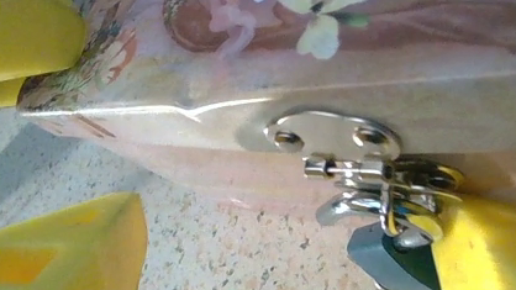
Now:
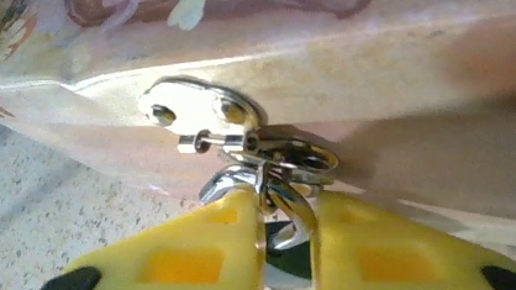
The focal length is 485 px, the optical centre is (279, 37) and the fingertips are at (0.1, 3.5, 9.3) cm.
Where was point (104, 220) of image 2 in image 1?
[180, 229]
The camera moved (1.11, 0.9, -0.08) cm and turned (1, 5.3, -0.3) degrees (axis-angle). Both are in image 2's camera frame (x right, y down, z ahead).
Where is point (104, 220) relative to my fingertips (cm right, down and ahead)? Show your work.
Same point in image 1: (180, 229)
Lens distortion: small
Without the rotation = (180, 229) rotated by (-1, -5.3, 0.3) degrees = (130, 243)
Disparity in x = 130 - 104 = 26 px
Pixels from centre = 130 - 279 = -149 px
Depth = (focal length * move right - pixels from centre * move ahead) / disparity = (485 * 1.11 - (-149) * (-0.08)) / 26 = (538.35 - 11.92) / 26 = 526.43 / 26 = 20.2 cm
Right of the camera = (x - centre x) * depth / focal length = (104 - 279) * 20.2 / 485 = -7.3 cm
Down from the camera = (y - centre y) * depth / focal length = (220 - 37) * 20.2 / 485 = 7.6 cm
Offset = (right, down, depth) - fingertips = (-7.3, 7.6, 20.2) - (0.1, 3.5, 9.3) = (-7.4, 4.1, 10.9) cm
Between the fingers? no
